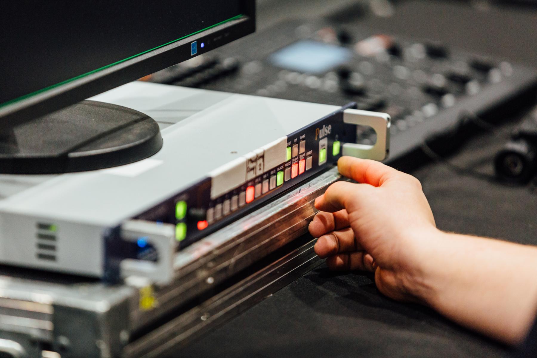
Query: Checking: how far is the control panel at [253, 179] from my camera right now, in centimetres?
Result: 88.8 cm
